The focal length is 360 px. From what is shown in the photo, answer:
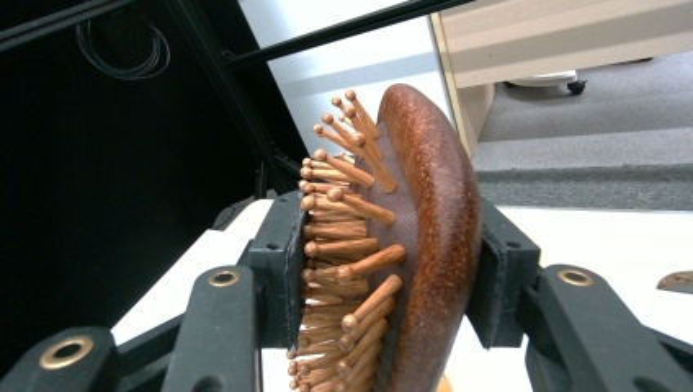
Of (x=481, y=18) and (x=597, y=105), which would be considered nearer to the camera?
(x=481, y=18)

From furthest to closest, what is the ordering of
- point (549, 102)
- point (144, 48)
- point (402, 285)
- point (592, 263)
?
point (549, 102) > point (144, 48) > point (592, 263) > point (402, 285)

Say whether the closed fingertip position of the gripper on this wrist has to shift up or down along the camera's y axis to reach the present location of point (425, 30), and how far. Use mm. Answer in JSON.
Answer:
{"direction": "up", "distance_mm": 565}

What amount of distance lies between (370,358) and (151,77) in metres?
1.446

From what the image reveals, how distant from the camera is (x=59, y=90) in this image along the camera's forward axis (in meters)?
1.068

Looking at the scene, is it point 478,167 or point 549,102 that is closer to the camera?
point 478,167

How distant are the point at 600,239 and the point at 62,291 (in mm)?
1393

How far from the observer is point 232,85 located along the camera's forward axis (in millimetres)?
1338

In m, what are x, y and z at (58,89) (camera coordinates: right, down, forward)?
(-0.867, -0.321, 1.063)

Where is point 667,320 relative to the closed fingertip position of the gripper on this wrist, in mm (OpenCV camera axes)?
(197, 74, 114)

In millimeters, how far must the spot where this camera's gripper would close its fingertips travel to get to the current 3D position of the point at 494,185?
1348

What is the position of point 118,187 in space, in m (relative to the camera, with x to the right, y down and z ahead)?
(-0.782, -0.029, 1.216)

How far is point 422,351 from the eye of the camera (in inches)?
2.81

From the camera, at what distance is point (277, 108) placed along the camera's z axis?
1.445 m

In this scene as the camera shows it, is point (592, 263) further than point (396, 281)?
Yes

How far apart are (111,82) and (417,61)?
1047mm

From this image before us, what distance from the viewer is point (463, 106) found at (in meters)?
1.376

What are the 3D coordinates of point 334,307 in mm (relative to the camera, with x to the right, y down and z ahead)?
(-3, 29, 91)

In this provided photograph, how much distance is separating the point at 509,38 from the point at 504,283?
1.272 m

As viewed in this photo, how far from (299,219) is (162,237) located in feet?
4.769

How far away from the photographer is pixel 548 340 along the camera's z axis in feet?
0.229

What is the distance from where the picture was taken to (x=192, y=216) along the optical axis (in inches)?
57.25

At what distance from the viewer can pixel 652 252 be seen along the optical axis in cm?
28.5

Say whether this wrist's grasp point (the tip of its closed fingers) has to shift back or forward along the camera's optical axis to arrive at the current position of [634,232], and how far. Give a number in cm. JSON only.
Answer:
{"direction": "forward", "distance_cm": 19.2}

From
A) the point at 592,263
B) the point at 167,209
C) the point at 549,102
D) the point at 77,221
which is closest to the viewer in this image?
the point at 592,263

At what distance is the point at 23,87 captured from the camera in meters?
1.000

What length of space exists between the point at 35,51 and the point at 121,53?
231mm
